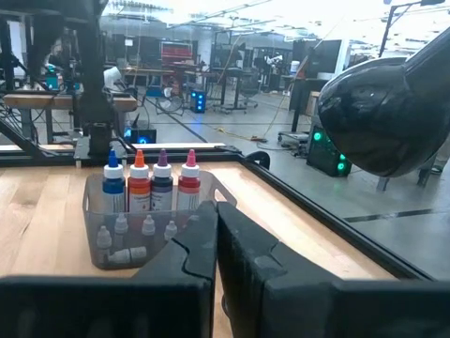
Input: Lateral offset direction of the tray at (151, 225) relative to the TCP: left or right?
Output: For the tray at (151, 225), it's left.
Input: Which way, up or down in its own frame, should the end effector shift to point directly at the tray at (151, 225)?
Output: It's down.
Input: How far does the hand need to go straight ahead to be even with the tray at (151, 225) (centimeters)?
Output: Still 23.4 centimeters.
